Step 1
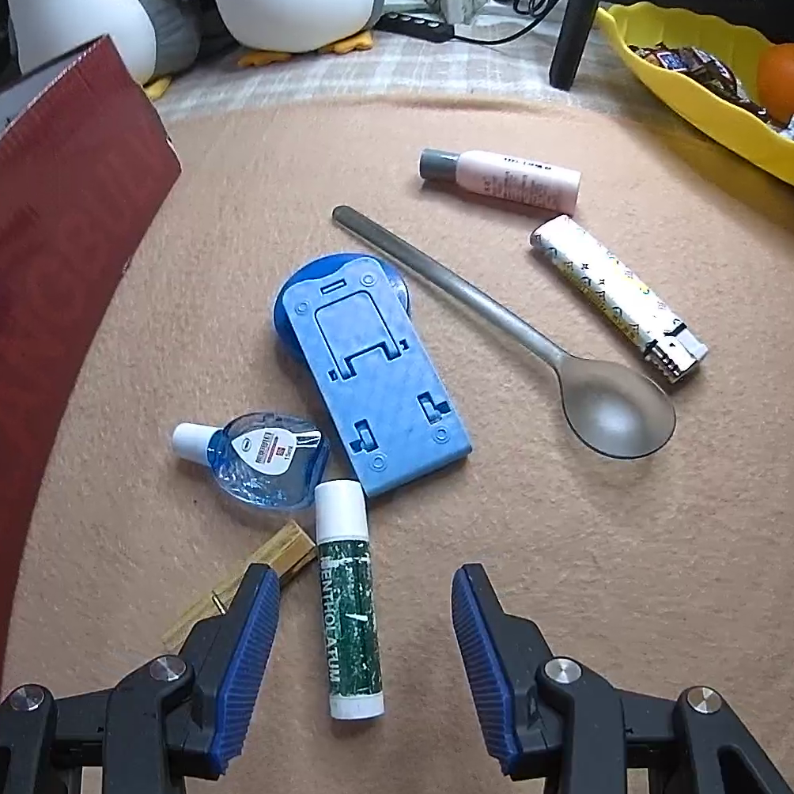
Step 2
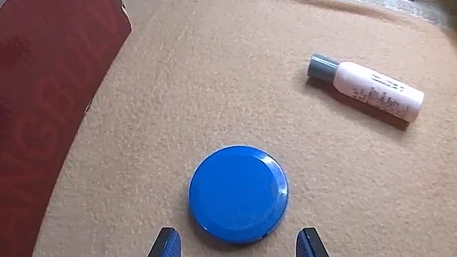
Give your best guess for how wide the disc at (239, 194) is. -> About 4.9 centimeters across.
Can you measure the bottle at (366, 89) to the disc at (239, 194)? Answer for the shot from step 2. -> Close to 9.3 centimeters.
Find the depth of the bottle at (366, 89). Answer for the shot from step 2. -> It's 15.9 centimeters away.
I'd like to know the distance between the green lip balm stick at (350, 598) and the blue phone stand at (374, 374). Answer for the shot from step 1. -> About 6.9 centimeters, straight-line.
